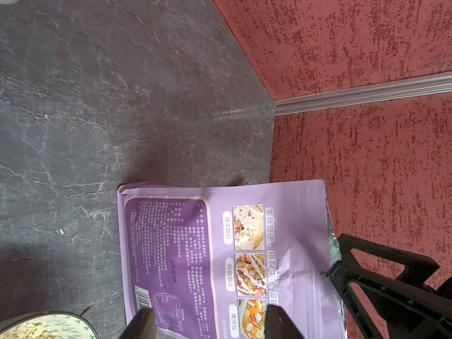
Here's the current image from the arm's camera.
- How far past the fingertips, in the pointing direction, is the pouch at pixel column 223, row 265?
A) 22 cm B) 40 cm C) 12 cm D) 6 cm
- C)
